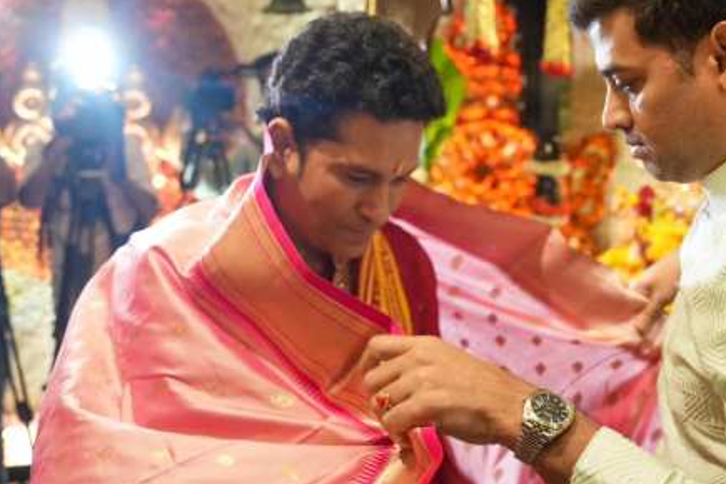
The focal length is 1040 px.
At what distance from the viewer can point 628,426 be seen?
224 cm

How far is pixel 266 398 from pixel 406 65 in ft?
2.11

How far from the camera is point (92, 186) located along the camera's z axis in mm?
4213

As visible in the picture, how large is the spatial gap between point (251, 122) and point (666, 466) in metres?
6.06

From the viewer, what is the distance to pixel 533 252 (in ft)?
8.08

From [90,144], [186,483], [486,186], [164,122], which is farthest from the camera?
[164,122]

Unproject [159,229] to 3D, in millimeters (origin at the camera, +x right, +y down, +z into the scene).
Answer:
(-370, -23, 1921)

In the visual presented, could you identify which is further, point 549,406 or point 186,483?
point 186,483

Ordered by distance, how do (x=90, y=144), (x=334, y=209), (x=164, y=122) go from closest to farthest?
1. (x=334, y=209)
2. (x=90, y=144)
3. (x=164, y=122)

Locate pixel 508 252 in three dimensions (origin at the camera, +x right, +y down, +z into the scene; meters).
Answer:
(0.35, 0.03, 2.46)

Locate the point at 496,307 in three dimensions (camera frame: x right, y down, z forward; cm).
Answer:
(31, 15, 243)

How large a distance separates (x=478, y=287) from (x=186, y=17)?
532 centimetres

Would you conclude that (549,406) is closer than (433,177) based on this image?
Yes

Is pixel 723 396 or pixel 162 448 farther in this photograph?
pixel 162 448

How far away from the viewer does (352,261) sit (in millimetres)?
2156

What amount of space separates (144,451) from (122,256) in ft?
1.42

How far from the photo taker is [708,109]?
1355 millimetres

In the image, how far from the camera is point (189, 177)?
5473mm

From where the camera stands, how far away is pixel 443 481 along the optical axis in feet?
7.50

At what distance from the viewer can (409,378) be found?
1313mm

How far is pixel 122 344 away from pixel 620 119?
91 centimetres

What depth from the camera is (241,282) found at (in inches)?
69.7

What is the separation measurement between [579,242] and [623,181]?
708 mm
